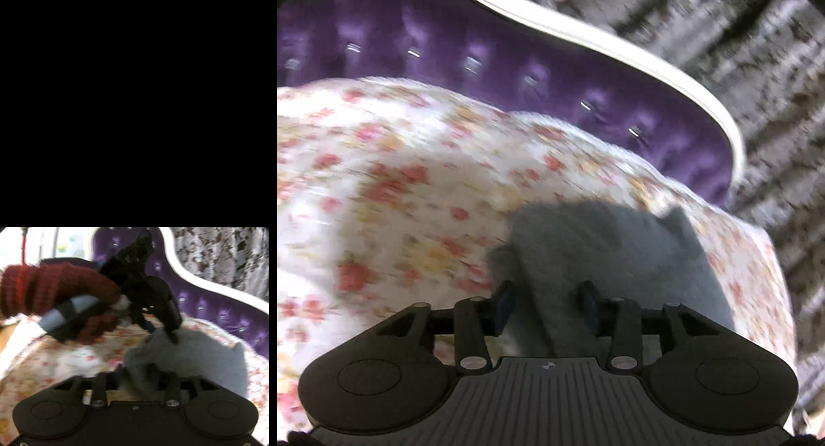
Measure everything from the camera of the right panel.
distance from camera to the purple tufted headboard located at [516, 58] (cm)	29.2
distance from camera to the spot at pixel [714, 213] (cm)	46.4
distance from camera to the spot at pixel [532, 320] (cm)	14.2
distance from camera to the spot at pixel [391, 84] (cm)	21.3
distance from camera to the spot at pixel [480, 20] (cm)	24.7
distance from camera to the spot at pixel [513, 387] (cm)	5.2
